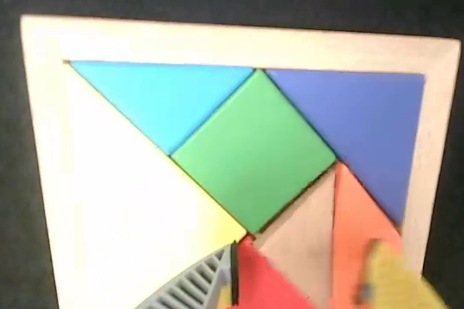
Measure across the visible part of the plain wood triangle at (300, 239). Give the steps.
Real size ~ 2.4 cm
Edges: (257, 238), (331, 241)
Apparent size = sqrt((331 - 257)**2 + (241 - 238)**2) = 74 px
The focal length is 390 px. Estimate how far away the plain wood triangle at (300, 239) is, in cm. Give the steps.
Distance = focal length * real size / apparent size = 390 * 2.4 / 74 = 12.6 cm
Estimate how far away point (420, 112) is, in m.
0.123
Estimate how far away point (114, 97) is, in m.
0.112
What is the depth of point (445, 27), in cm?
12.1
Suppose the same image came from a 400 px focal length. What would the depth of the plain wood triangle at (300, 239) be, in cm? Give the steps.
Distance = focal length * real size / apparent size = 400 * 2.4 / 74 = 13.0 cm
